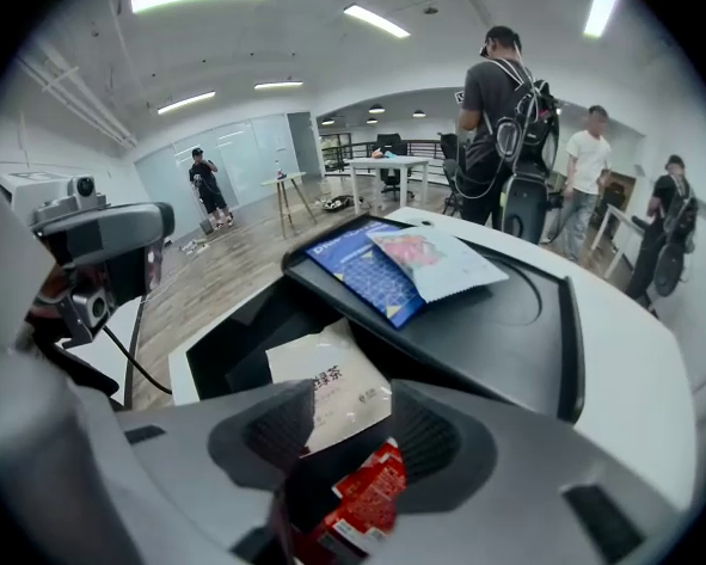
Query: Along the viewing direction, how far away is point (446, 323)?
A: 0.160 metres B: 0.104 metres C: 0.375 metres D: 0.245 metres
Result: B
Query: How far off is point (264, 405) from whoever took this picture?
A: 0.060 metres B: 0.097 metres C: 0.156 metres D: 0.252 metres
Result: A
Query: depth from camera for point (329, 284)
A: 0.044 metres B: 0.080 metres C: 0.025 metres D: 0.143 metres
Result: D
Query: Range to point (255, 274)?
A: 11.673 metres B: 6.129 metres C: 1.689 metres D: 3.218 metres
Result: C
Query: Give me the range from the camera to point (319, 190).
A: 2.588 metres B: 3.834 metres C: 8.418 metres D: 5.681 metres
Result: B
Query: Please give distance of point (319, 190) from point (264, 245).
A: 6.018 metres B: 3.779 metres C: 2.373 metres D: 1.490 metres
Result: C
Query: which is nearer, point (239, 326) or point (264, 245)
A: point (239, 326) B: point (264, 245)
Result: A
